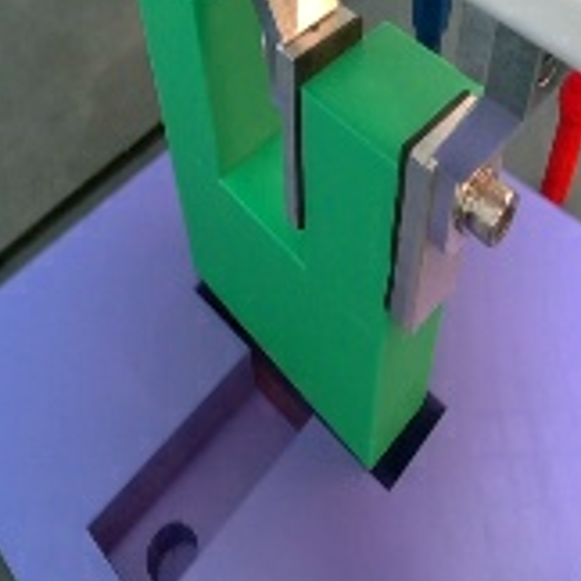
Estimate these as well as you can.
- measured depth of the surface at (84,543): 184 millimetres
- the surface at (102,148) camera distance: 359 millimetres
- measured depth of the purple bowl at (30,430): not visible
